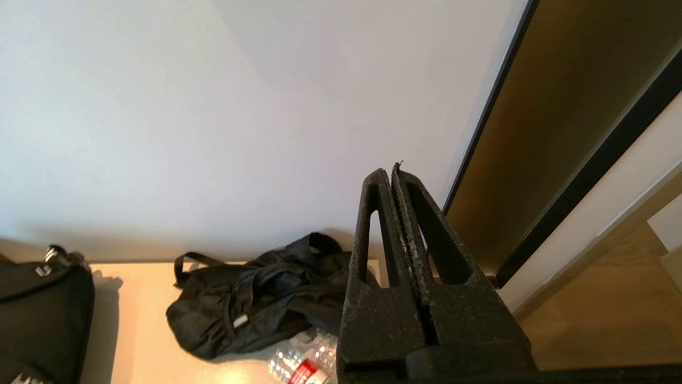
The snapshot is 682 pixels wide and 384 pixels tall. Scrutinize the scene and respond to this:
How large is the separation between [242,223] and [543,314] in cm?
162.0

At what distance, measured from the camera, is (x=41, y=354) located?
0.587 metres

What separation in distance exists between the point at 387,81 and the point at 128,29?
1.146 ft

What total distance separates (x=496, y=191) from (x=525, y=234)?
0.252 meters

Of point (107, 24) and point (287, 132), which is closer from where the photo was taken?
point (107, 24)

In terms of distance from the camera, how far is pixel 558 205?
0.768 metres

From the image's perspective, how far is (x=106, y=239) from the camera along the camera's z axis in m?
0.799

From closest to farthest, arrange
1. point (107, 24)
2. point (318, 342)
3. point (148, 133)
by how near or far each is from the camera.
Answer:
point (107, 24), point (148, 133), point (318, 342)

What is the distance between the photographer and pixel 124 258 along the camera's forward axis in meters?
0.870

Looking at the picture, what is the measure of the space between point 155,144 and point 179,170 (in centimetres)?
6.6

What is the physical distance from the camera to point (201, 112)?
53.3 centimetres

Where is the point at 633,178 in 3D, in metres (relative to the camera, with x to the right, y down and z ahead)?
(0.602, -0.033, 0.711)

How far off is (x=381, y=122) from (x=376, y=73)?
3.50 inches

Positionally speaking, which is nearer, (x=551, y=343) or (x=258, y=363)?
(x=258, y=363)

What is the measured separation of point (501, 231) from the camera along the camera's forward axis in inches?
34.14

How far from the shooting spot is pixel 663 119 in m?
0.589

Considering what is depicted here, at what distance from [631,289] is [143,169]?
7.488ft

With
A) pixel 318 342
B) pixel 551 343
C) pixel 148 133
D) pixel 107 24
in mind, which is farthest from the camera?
pixel 551 343

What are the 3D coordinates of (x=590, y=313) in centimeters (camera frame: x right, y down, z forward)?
(124.0, 60.4, 172.1)

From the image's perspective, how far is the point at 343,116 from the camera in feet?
1.794

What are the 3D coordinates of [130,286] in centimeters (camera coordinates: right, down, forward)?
(-52.8, 22.7, 84.1)

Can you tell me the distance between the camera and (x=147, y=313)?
0.795 metres

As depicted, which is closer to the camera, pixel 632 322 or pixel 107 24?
pixel 107 24
